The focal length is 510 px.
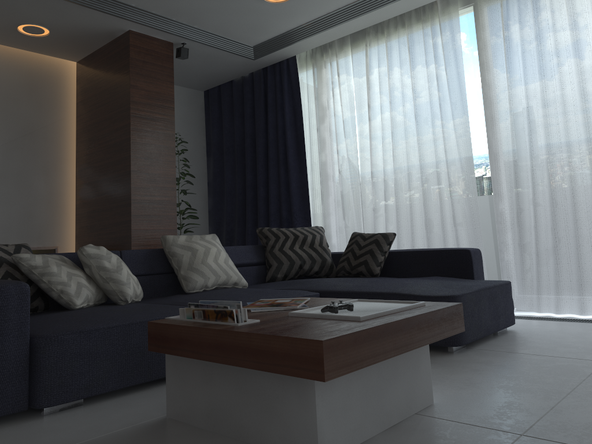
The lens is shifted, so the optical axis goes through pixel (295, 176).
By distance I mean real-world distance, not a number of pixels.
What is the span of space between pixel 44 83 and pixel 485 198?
4277 millimetres

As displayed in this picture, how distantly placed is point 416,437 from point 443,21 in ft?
11.9

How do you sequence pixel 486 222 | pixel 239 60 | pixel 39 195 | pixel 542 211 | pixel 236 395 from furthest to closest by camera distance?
pixel 239 60
pixel 39 195
pixel 486 222
pixel 542 211
pixel 236 395

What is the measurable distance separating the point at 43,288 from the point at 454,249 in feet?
8.20

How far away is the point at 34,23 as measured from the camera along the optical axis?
4309mm

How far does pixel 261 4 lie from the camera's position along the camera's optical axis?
4.18m

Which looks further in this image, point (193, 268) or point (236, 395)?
point (193, 268)

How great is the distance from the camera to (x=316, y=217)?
16.9 feet

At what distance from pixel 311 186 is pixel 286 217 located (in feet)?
1.39

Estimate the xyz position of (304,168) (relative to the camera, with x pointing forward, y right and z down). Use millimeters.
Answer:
(5214, 86, -81)

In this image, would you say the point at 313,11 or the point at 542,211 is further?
the point at 313,11

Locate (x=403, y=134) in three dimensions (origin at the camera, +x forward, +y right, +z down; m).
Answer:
(4.56, 0.96, -0.37)

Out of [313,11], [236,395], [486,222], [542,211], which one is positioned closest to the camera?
[236,395]

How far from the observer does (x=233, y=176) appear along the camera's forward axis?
5.96 metres

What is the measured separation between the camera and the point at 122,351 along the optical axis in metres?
2.11

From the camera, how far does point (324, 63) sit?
525 cm

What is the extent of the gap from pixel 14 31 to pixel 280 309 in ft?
12.8

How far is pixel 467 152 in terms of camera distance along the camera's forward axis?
13.5 feet

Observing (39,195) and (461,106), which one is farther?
(39,195)

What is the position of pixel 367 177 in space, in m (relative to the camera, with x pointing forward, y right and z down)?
(4.78, 0.67, 0.01)

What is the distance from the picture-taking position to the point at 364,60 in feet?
16.0

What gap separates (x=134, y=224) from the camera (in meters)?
4.31

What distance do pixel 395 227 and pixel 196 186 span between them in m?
2.62
